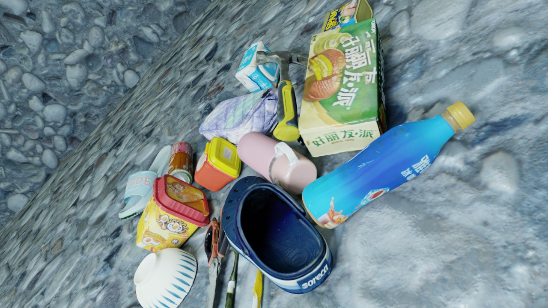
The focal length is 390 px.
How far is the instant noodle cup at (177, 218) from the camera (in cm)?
76.5
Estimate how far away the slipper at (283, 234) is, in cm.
54.1
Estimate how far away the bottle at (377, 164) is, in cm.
47.7
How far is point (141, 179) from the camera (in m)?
1.016
